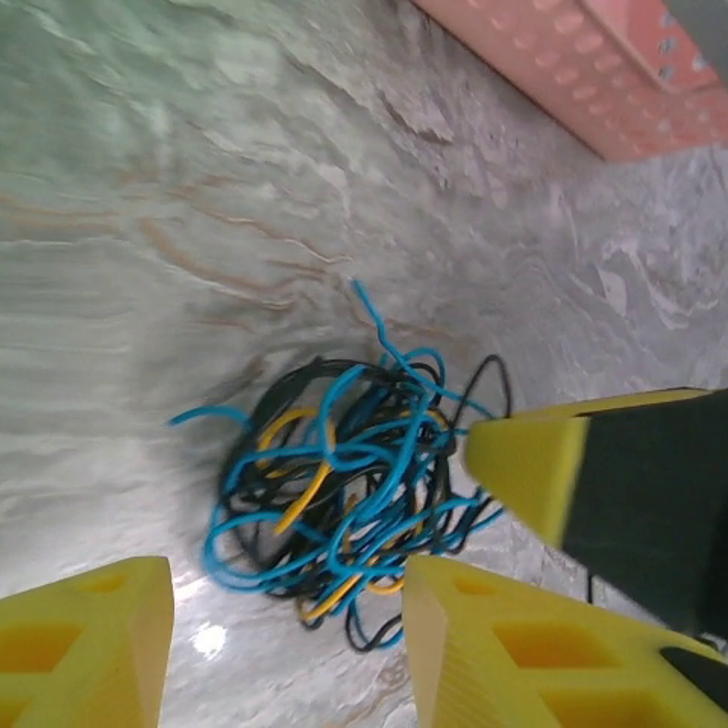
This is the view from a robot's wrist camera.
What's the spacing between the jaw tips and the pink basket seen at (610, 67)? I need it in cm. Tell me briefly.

Approximately 23.0 cm.

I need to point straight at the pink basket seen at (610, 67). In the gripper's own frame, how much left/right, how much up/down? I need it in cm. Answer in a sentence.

Move 12.1 cm right and 7.7 cm up.

